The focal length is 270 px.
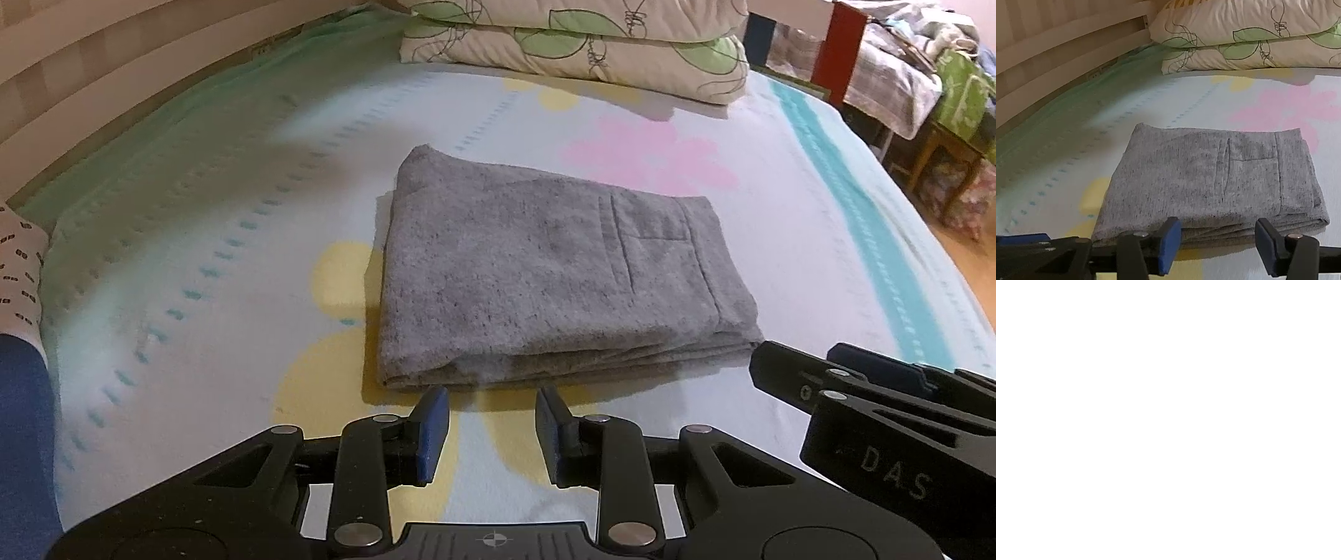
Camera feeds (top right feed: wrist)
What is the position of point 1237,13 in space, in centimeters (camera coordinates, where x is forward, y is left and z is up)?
(76.0, -19.5, 38.9)

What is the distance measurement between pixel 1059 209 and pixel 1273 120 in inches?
17.79

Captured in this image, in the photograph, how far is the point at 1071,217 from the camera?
43.7 cm

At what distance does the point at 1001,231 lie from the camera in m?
0.45

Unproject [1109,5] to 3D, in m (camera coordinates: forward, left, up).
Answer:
(1.194, 0.303, 0.641)

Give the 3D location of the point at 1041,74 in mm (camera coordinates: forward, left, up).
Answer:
(947, 487, 251)

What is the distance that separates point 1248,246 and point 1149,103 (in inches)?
22.20

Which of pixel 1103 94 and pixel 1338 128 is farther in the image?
pixel 1103 94

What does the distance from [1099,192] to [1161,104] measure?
0.35 meters

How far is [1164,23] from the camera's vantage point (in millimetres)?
914

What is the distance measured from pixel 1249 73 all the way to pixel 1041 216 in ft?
2.24

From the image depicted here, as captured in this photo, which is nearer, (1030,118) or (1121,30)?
(1030,118)

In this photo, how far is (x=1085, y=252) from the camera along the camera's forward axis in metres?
0.09

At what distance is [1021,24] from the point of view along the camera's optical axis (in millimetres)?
850

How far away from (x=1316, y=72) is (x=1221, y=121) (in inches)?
14.51

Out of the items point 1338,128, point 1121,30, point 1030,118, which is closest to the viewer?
point 1338,128

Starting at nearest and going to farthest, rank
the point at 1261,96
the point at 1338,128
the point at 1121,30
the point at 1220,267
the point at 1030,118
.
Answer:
the point at 1220,267, the point at 1338,128, the point at 1261,96, the point at 1030,118, the point at 1121,30

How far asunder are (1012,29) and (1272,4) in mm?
869

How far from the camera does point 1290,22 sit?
2.234 ft

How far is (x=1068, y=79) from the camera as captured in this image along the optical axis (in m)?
1.03

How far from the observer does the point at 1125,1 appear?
1.27 m

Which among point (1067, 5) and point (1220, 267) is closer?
point (1220, 267)

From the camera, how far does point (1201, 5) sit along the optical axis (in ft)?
2.74
